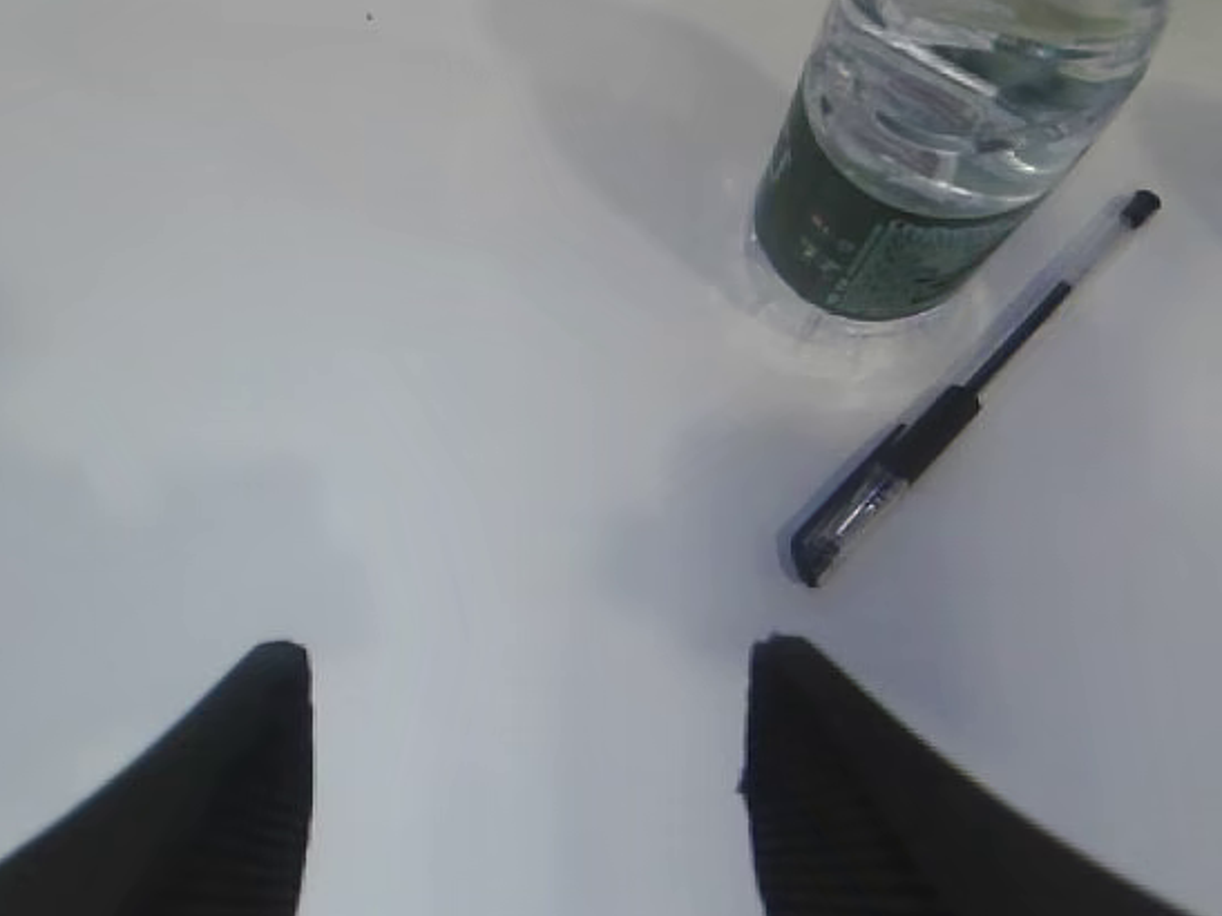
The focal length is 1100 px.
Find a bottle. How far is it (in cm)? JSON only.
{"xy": [977, 56], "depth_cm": 19.3}
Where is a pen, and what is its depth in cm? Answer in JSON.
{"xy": [912, 447], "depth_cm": 29.3}
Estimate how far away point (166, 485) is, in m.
0.301
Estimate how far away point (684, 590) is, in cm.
29.0
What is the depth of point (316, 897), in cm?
27.0
